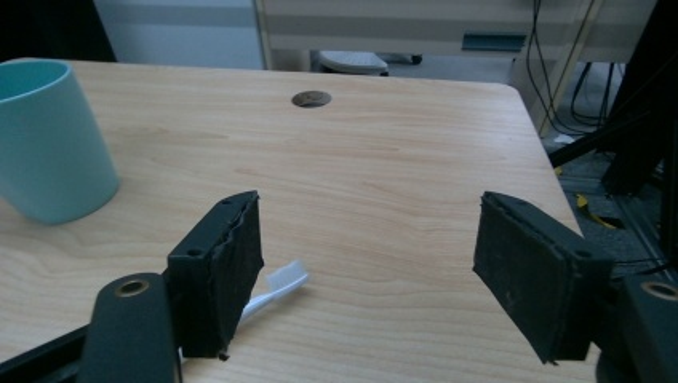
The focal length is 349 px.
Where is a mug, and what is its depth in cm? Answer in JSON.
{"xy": [48, 144], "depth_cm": 22.9}
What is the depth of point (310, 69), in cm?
203.9
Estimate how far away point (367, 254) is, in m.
0.233
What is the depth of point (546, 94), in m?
1.337
